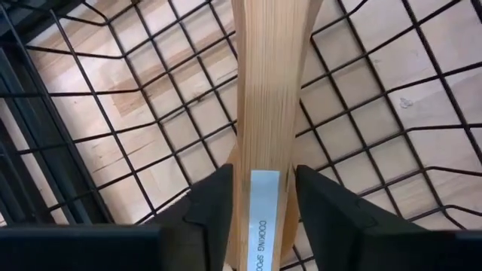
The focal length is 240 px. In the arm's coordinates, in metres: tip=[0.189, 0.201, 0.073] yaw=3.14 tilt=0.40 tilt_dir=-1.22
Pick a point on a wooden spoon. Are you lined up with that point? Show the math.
Wooden spoon: at (263, 113)
Spot straight below the gripper: (265, 179)
Gap right in the image ≈ 0.001 m
Gap up in the image ≈ 0.027 m
Image right, in the arm's axes = (cos(yaw), sin(yaw)) = (cos(3.14), sin(3.14)) = (-1.000, 0.002)
Image up, in the arm's axes = (-sin(yaw), cos(yaw)) = (-0.002, -1.000)
Move = gap right · image right + gap up · image up = 0.001 · (-1.000, 0.002) + 0.027 · (-0.002, -1.000) = (-0.001, -0.027) m
Goal = tip + move = (0.189, 0.201) + (-0.001, -0.027) = (0.188, 0.174) m
Length of the move = √((-0.001)² + (-0.027)²) = 0.027 m
Lined up (within 0.02 m)? 0.027 ≥ 0.02, so no
